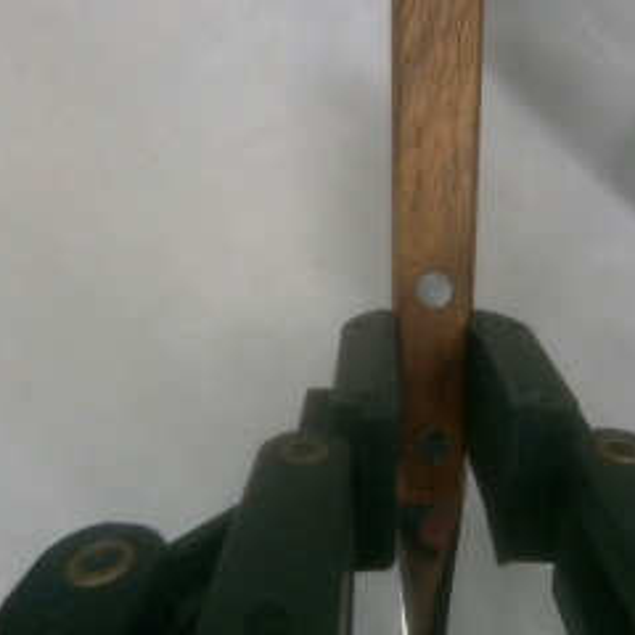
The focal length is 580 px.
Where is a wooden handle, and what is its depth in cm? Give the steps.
Position in the image: (429, 136)
Edge pixels: (396, 251), (473, 253)
Apparent span = sqrt((473 - 396)^2 + (253 - 251)^2) = 77 px
True span ≈ 1.1 cm
Depth = focal length * true span / apparent span = 580 * 1.1 / 77 = 8.3 cm
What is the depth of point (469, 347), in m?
0.089
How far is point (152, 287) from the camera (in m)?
0.144
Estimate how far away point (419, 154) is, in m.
0.082
